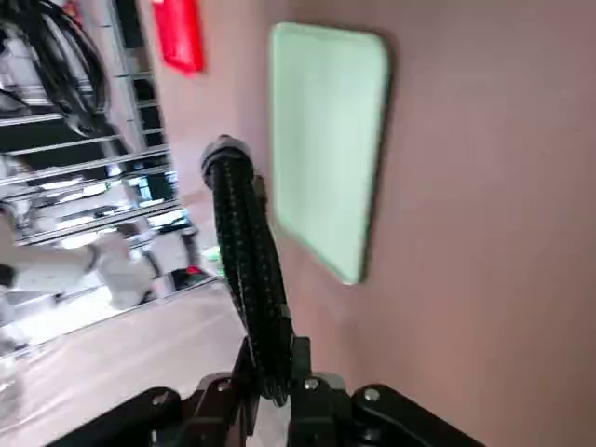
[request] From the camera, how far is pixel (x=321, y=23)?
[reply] 494 mm
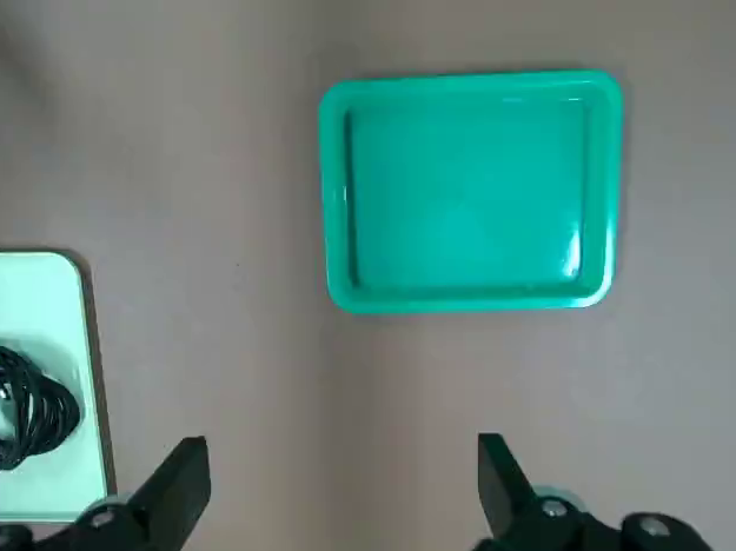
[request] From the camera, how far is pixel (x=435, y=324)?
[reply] 572 mm
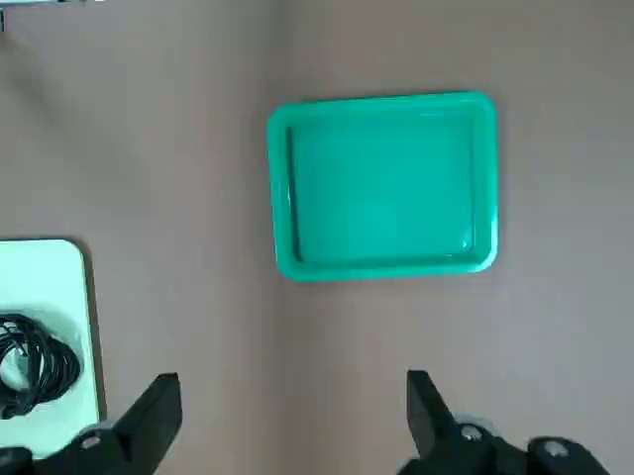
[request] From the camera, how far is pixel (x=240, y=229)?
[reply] 612 mm
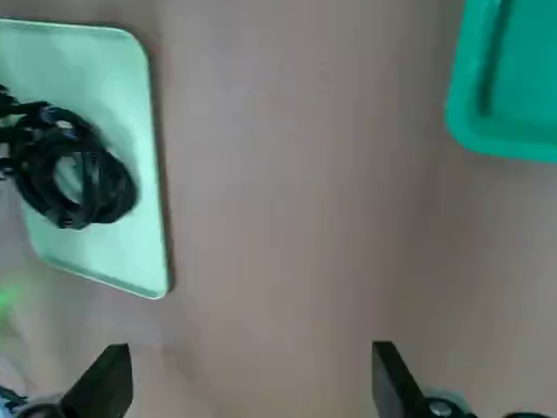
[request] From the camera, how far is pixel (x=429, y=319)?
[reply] 471 mm
